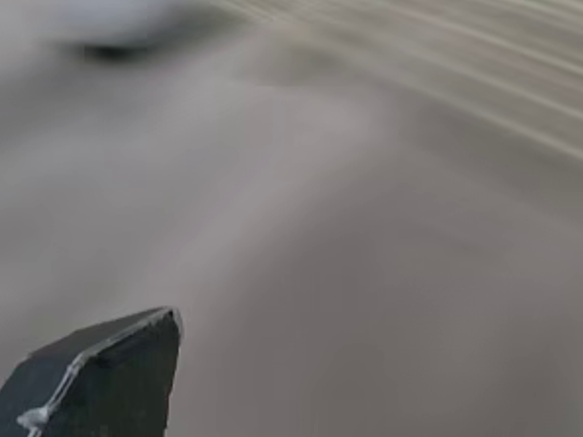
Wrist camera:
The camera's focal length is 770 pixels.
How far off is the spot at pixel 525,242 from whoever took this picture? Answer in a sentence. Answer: It's 0.220 m away.
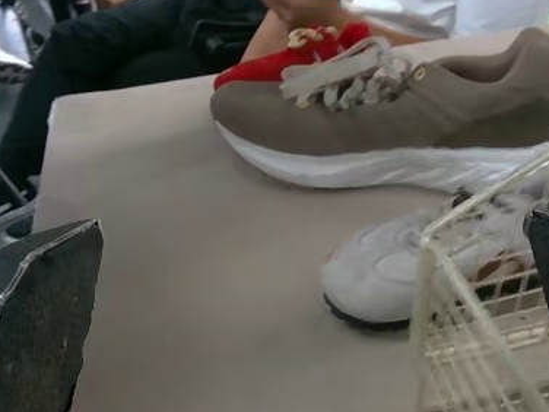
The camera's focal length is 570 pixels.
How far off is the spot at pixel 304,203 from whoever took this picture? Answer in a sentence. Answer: It's 0.422 m away.
